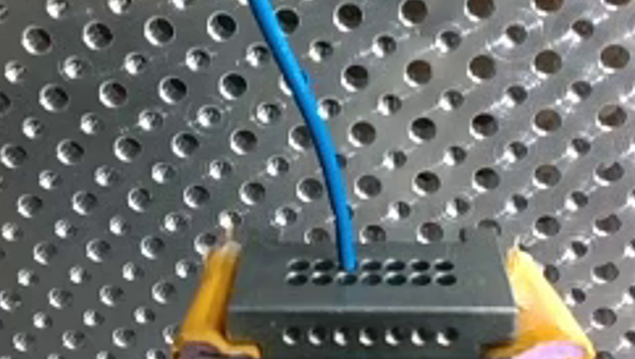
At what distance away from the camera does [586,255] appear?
0.274m

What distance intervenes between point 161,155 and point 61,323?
0.286 ft

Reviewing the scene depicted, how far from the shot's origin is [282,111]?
0.260 metres

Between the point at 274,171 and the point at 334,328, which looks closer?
the point at 334,328

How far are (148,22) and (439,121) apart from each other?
0.098 meters

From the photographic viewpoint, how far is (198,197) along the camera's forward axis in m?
0.282

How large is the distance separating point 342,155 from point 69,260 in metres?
0.110

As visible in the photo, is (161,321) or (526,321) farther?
(161,321)

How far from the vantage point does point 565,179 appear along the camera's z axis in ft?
0.854

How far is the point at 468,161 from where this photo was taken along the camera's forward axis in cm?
26.1

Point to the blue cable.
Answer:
(292, 72)

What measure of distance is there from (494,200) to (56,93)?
15.2 cm

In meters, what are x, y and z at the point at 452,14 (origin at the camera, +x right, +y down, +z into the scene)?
(0.041, -0.051, 0.238)

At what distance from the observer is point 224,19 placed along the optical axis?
0.254 m

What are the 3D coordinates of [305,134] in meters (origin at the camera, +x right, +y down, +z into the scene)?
(-0.004, -0.015, 0.267)

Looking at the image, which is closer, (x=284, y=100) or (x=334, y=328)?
(x=334, y=328)

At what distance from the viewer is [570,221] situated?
0.877 feet

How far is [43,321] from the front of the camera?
12.44 inches

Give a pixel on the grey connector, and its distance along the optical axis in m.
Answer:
(371, 313), 0.120 m
